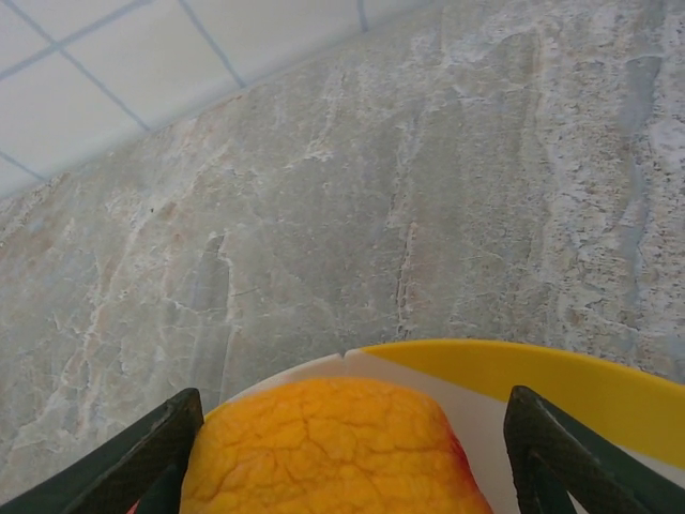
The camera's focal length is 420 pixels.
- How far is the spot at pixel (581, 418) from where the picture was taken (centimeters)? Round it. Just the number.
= 10
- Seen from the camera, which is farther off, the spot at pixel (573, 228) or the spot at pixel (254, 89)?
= spot at pixel (254, 89)
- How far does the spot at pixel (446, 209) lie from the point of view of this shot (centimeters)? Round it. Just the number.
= 14
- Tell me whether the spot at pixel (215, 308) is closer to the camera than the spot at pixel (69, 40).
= yes
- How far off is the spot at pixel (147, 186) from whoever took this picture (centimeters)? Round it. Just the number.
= 19
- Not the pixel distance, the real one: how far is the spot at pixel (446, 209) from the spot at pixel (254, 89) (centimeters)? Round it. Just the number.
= 11
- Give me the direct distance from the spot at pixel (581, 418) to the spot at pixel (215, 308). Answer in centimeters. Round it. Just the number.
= 12
